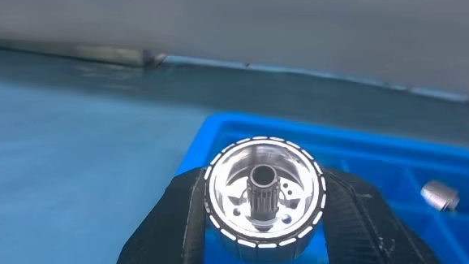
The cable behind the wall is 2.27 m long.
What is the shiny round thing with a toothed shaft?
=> It looks like a round metal motor or gear part with a ridged shaft in its center.
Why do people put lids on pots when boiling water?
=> A lid traps heat so the water boils faster.
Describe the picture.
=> A gripper holds a round silver part with a toothed shaft above a blue tray on a bluish surface, with a small silvery object in the tray at right.
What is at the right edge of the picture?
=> It is a small, blurry silvery object, lying in a blue tray.
To pick up the metal roller at pixel column 264, row 200, how wide is it across in cm? Number only.
=> 3
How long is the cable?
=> 2.27 m
